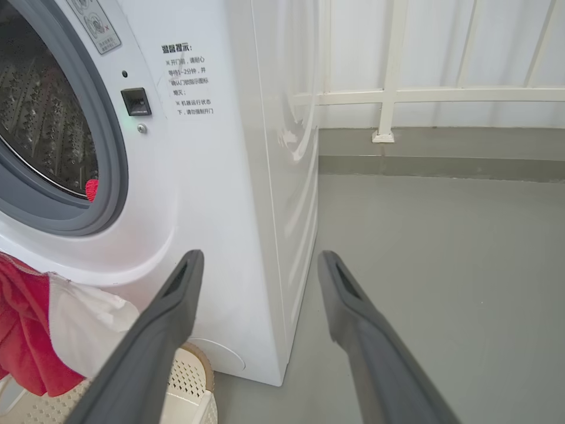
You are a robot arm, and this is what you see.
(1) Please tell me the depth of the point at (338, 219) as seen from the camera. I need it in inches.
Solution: 31.9
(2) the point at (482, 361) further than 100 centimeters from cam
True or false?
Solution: False.
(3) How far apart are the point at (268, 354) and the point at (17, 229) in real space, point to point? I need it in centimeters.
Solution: 42.0
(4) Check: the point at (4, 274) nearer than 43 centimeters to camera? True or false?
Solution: True.
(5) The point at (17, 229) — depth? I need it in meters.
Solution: 0.389
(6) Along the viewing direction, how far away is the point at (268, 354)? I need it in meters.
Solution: 0.390
